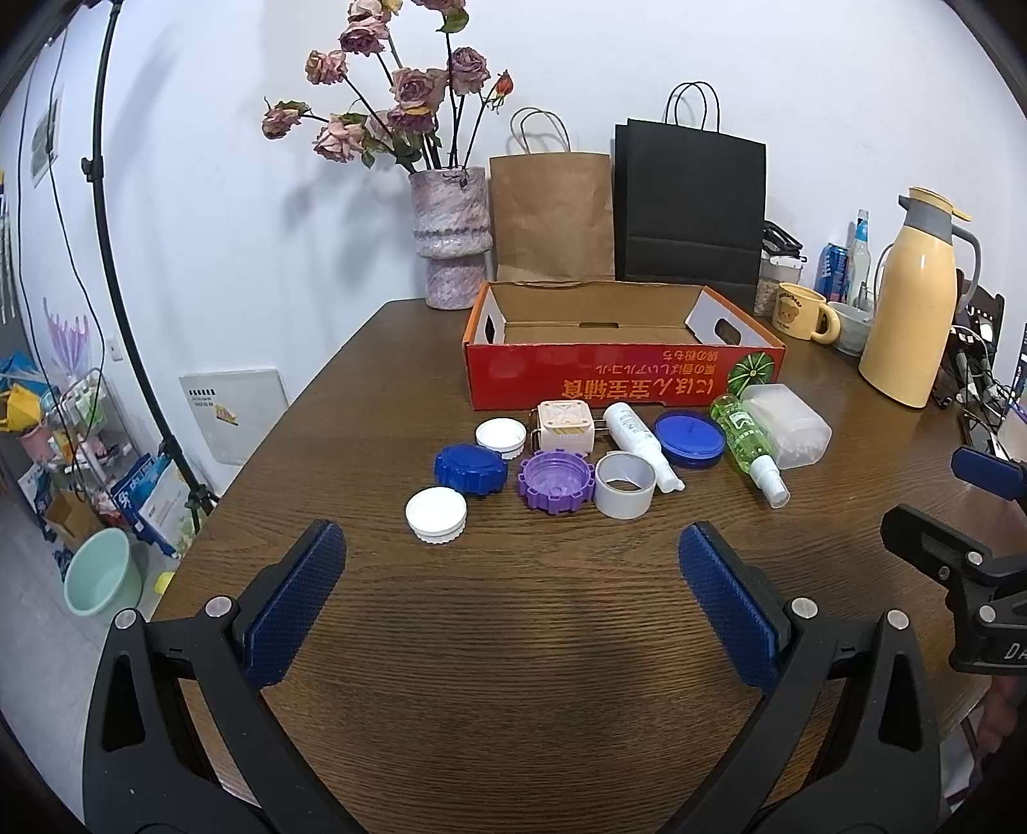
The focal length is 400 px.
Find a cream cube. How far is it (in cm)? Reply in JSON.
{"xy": [565, 426], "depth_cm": 30.3}
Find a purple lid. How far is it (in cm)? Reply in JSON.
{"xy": [554, 480], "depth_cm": 27.7}
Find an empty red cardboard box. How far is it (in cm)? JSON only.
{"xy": [597, 382], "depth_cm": 36.0}
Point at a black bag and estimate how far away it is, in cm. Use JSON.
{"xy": [690, 206], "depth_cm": 52.6}
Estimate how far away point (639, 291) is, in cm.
53.2
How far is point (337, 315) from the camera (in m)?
0.773
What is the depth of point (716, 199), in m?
0.514
